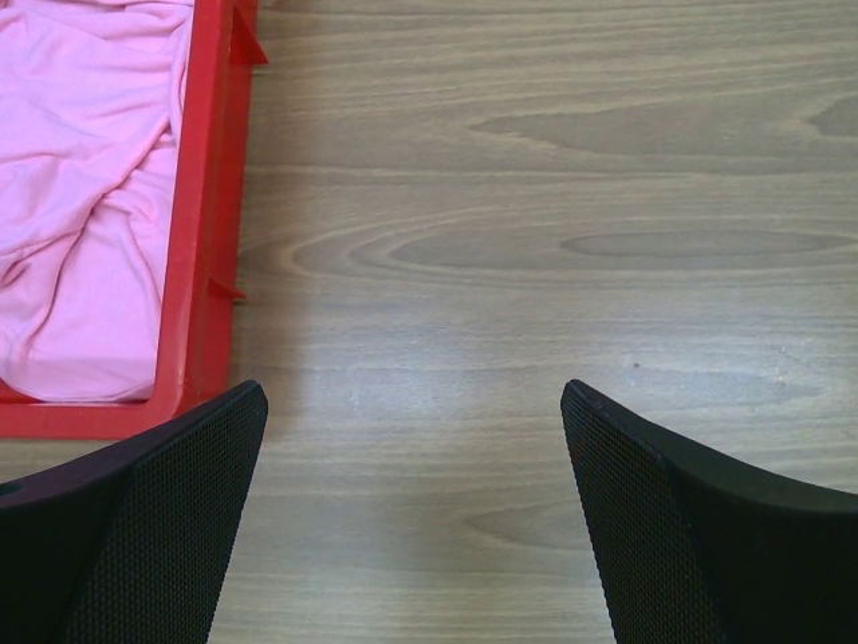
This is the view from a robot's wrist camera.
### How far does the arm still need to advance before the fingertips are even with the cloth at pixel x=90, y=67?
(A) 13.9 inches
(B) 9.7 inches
(B) 9.7 inches

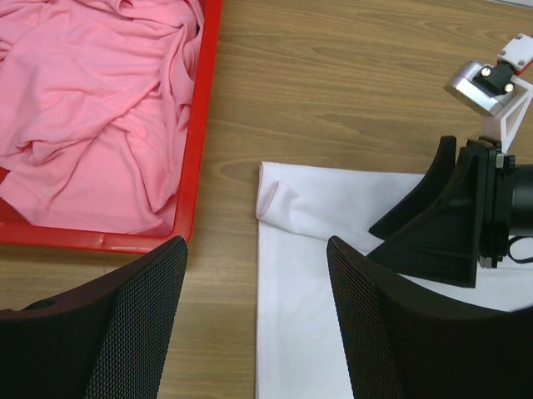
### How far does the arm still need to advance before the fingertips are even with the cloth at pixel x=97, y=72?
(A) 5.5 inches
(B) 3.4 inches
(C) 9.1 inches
(C) 9.1 inches

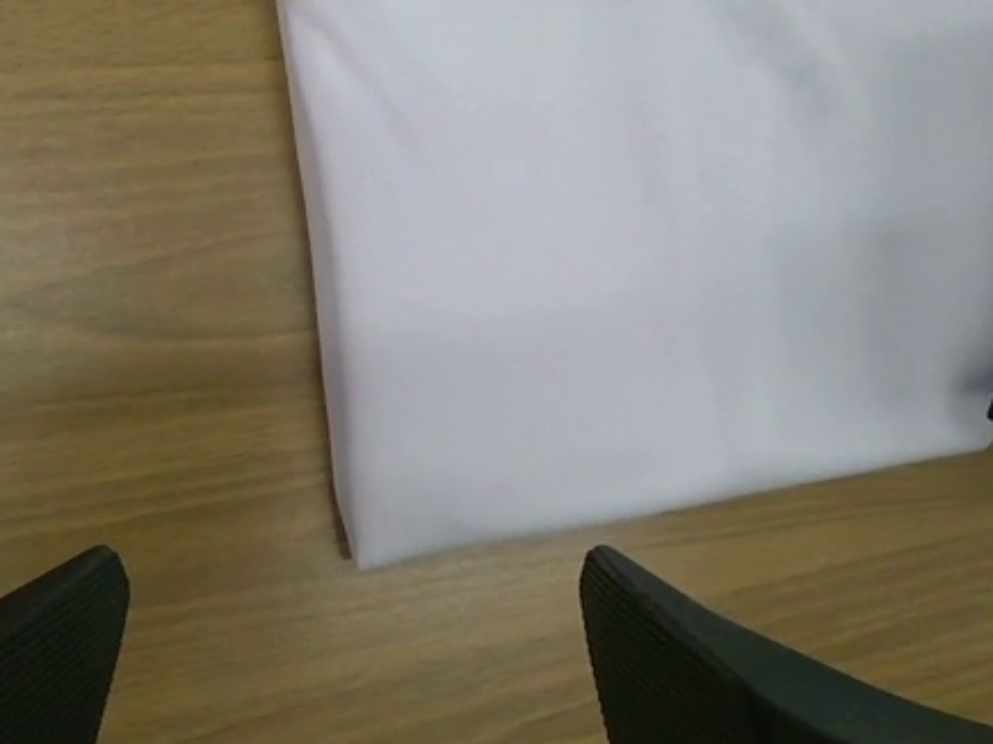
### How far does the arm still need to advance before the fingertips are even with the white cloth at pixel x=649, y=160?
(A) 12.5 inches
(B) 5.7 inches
(B) 5.7 inches

